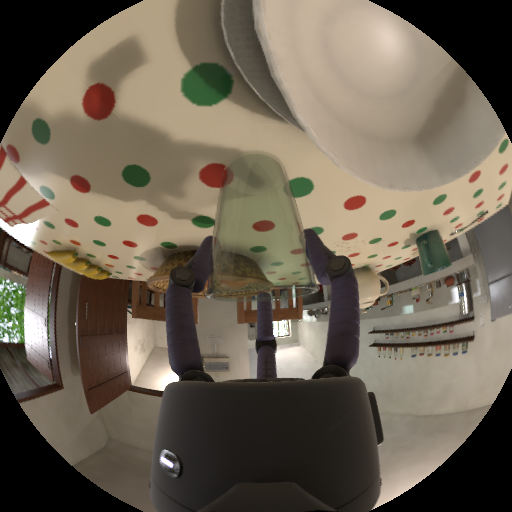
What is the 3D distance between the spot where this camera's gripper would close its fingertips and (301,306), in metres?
0.954

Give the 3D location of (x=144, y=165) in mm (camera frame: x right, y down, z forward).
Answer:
(-93, -76, 105)

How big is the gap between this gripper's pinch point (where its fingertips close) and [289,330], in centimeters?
608.9

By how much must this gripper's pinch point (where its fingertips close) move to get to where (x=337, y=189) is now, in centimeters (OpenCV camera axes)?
(7.9, -7.7, 1.9)

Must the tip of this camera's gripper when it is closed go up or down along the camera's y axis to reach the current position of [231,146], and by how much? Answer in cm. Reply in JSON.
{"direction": "up", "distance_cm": 8.9}

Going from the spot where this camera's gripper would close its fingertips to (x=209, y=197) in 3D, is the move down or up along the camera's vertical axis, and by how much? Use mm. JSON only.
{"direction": "up", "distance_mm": 68}

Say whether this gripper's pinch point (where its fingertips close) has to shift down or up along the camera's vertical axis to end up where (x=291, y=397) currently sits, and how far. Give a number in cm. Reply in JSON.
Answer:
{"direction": "down", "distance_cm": 2.1}

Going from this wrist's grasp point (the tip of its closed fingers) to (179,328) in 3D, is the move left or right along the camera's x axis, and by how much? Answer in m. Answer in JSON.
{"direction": "left", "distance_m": 0.035}

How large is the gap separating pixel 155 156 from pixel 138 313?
95.8 cm

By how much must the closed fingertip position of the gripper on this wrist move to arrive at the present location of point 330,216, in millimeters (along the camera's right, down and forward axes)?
(91, -60, 68)

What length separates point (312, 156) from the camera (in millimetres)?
113

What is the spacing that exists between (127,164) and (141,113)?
0.170 feet

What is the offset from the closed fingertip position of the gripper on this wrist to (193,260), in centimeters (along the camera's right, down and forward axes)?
(-4.1, -0.7, -3.4)

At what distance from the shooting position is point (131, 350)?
2679 millimetres

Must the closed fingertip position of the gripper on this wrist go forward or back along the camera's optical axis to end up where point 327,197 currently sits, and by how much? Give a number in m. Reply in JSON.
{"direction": "forward", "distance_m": 0.033}

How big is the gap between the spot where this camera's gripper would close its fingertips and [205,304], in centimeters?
210.2

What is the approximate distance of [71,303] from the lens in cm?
117.3

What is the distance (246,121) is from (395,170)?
95 millimetres

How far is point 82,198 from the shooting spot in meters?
0.113

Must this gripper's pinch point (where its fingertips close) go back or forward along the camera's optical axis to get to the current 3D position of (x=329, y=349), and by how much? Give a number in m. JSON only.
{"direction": "back", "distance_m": 0.078}
